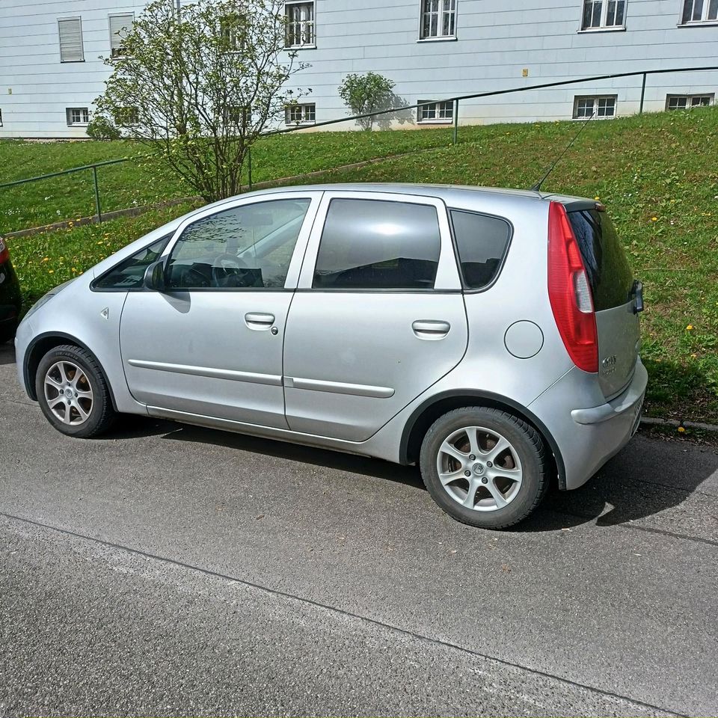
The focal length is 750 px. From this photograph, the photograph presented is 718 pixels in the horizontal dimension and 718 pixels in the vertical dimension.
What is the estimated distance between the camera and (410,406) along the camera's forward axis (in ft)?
12.9

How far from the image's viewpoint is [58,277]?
999 cm

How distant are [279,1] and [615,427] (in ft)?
33.4

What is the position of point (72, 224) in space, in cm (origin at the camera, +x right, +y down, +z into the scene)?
(-506, -237, 1324)

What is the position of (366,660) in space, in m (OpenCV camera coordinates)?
(0.03, 1.15, 2.88)

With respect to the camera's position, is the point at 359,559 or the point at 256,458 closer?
the point at 359,559

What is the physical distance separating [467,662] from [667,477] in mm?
2207

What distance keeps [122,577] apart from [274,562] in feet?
2.29

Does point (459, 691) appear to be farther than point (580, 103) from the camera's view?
No

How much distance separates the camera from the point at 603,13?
19.8 meters

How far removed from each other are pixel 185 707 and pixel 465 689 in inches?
39.4

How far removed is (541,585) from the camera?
11.1ft

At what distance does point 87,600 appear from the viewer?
10.7 feet

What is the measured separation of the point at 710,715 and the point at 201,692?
1783 millimetres

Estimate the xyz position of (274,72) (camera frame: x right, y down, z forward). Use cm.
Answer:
(-114, -388, 1020)

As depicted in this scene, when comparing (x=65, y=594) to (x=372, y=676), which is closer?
(x=372, y=676)

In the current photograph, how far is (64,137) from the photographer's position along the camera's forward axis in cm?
2714

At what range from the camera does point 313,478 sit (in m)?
4.51

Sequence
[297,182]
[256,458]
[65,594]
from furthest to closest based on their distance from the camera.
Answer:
[297,182], [256,458], [65,594]

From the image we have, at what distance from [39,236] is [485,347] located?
35.2 feet

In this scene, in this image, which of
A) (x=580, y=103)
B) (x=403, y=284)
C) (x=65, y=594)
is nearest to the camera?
(x=65, y=594)

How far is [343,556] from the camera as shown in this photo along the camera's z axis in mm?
3625

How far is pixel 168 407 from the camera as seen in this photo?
15.7 feet
